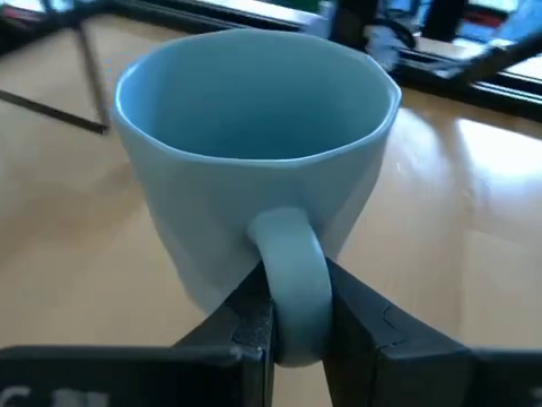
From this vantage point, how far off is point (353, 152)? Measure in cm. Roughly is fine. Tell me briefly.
In camera coordinates, point (353, 152) has a depth of 9 centimetres.
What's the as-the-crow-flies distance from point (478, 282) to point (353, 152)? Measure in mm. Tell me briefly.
The real-world distance between point (478, 282) and point (353, 152) is approximately 213 millimetres.
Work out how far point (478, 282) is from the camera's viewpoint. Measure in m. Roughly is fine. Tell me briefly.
Point (478, 282) appears at a camera distance of 0.25 metres.
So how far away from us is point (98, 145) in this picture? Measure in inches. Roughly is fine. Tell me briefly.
The camera sees point (98, 145) at a depth of 13 inches.
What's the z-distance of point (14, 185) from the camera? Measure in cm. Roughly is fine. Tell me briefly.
The camera sees point (14, 185) at a depth of 28 centimetres.
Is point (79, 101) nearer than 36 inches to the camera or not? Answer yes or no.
Yes
